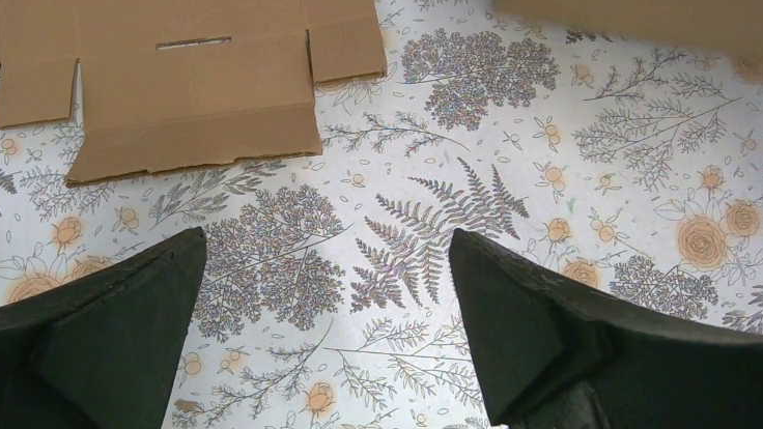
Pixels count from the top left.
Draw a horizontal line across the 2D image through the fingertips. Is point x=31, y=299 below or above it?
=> below
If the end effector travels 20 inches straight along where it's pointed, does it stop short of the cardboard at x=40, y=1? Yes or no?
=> no
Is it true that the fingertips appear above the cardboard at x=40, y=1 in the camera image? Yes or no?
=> no
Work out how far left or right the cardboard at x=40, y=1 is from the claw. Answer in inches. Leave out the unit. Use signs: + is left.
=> +9.1
